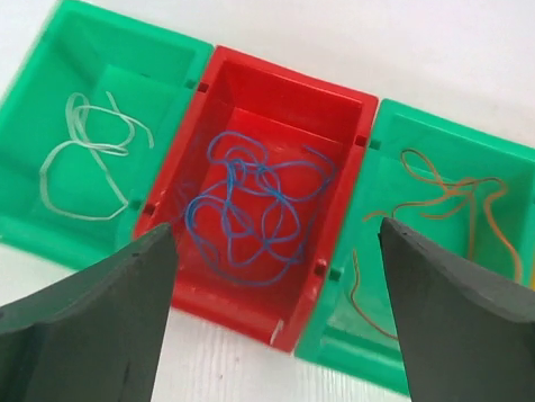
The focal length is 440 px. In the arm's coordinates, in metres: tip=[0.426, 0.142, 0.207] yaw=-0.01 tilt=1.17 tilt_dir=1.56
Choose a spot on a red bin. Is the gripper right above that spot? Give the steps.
Red bin: at (292, 88)
Spot straight below the gripper: (277, 273)
Error right in the picture ≈ 0.010 m
Error up in the picture ≈ 0.121 m
Picture right, in the arm's axes = (cos(yaw), sin(yaw)) = (cos(-0.01), sin(-0.01)) = (1.000, -0.010)
Picture up, in the arm's axes = (-sin(yaw), cos(yaw)) = (0.010, 1.000)
Move = error right * picture right + error up * picture up = 0.010 * (1.000, -0.010) + 0.121 * (0.010, 1.000) = (0.011, 0.121) m
New position = tip + move = (0.426, 0.142) + (0.011, 0.121) = (0.437, 0.263) m
Distance to move = sqrt(0.011^2 + 0.121^2) = 0.121 m
Lined up (within 0.02 m)? 0.121 >= 0.02, so no
